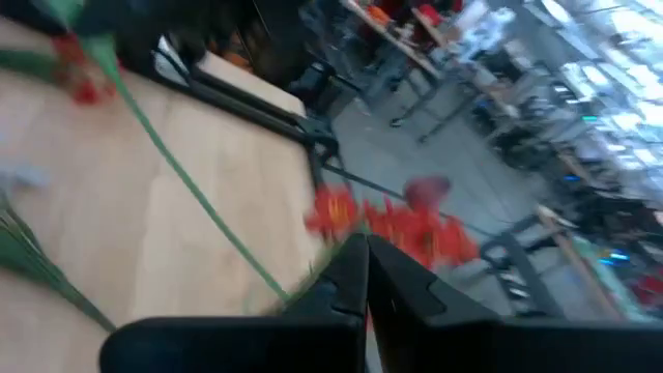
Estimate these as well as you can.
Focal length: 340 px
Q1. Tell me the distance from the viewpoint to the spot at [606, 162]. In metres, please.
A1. 3.98

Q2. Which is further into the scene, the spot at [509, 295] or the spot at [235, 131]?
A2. spot at [509, 295]

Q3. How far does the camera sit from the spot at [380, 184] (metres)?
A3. 2.79

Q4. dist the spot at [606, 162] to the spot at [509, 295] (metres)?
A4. 2.71

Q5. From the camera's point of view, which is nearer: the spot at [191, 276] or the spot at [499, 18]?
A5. spot at [191, 276]

